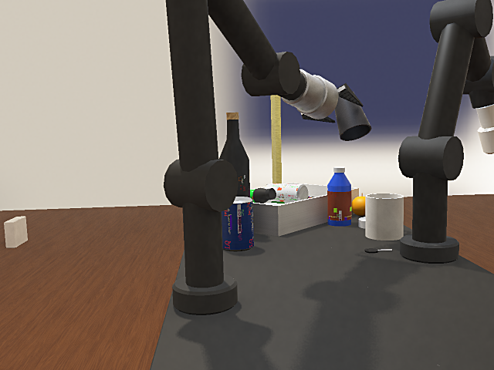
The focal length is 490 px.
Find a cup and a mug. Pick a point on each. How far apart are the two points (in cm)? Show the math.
Cup: pixel (350, 119), depth ~ 107.2 cm
Mug: pixel (384, 216), depth ~ 110.6 cm
Offset in the image plane ~ 23.4 cm
Depth offset = 110.6 - 107.2 = 3.4 cm
Total distance = sqrt(offset in the image plane**2 + depth offset**2) = sqrt(23.4**2 + 3.4**2) = 23.6 cm
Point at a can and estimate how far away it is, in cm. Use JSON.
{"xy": [289, 192], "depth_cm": 140.0}
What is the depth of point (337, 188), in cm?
126.4
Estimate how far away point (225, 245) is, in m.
1.055
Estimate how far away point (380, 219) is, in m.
1.109
